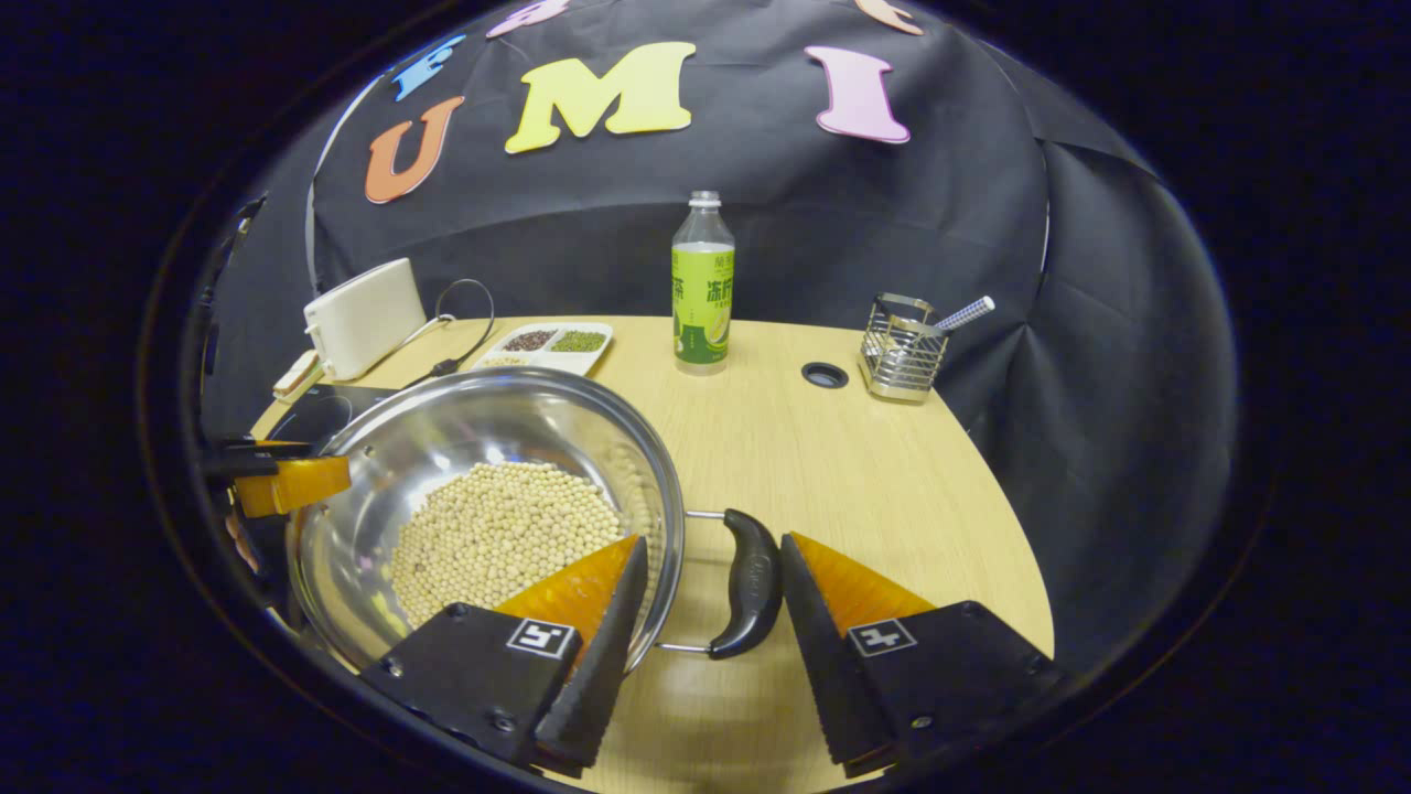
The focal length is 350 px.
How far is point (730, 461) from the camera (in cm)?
27.8
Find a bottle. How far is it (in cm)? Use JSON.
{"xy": [702, 287], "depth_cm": 32.6}
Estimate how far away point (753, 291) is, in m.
0.602
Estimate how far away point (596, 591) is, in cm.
9.6
